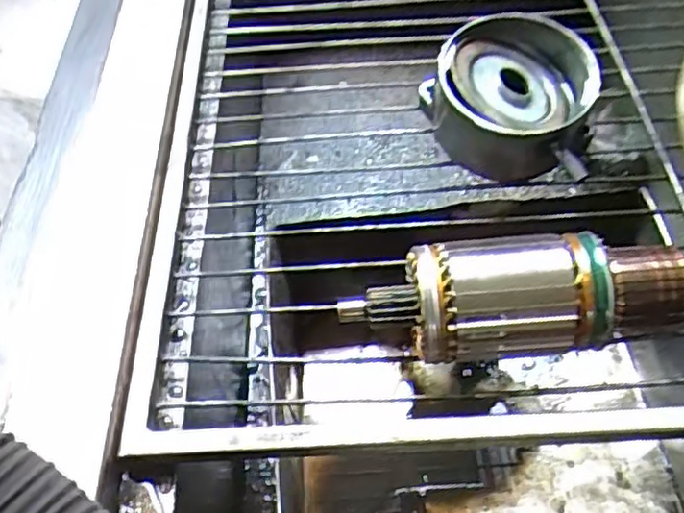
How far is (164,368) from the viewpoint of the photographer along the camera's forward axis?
1.139ft

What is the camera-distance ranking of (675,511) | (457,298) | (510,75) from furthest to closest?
(675,511) → (510,75) → (457,298)

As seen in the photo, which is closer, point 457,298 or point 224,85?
point 457,298

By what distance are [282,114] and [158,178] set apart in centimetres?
10.3

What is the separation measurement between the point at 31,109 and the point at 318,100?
49.9cm

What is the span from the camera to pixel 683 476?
47.1 cm

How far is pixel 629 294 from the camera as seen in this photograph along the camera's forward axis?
305 millimetres

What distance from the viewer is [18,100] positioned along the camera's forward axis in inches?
30.80

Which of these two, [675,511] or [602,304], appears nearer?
[602,304]

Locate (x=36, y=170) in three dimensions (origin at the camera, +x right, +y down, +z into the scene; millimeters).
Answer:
(-187, -53, 402)

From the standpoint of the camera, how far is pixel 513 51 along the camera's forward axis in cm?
39.4

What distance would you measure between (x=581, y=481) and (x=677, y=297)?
0.21 meters

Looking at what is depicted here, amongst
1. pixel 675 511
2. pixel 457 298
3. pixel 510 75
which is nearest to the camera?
pixel 457 298

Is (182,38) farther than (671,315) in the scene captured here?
Yes

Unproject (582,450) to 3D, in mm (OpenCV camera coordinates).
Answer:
(174, 140, 479)

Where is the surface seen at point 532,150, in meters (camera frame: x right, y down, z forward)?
(0.107, -0.059, 0.368)

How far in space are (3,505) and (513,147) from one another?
0.29 metres

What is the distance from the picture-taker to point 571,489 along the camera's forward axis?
471mm

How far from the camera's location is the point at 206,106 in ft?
1.51

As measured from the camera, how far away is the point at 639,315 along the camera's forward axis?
314 mm

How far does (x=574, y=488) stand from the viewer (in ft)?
1.54

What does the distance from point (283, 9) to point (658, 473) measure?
1.435ft

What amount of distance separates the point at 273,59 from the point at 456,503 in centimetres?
34.2
